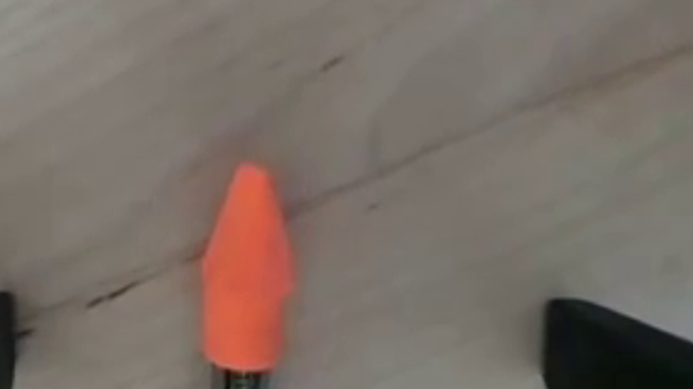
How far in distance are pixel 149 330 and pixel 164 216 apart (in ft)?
0.054

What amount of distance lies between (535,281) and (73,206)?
0.065m

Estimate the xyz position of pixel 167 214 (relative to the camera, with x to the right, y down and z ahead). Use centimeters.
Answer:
(-2.5, 0.3, 10.9)

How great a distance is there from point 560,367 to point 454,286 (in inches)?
0.70

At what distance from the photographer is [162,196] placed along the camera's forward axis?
4.26 inches

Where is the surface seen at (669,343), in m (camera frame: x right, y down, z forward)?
(0.034, 0.016, 0.093)

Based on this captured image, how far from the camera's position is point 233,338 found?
0.349ft

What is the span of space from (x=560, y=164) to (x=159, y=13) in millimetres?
58

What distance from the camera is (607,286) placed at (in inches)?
4.73

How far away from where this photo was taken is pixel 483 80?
0.112 m

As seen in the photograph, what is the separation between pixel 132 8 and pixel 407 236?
0.160 ft

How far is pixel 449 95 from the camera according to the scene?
0.112 m

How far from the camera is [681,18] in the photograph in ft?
0.378

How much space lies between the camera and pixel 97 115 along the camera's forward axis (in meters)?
0.105

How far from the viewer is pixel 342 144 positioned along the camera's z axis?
0.111 metres

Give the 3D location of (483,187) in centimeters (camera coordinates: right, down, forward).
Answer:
(1.8, -0.1, 11.5)

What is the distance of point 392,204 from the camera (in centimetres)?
11.3
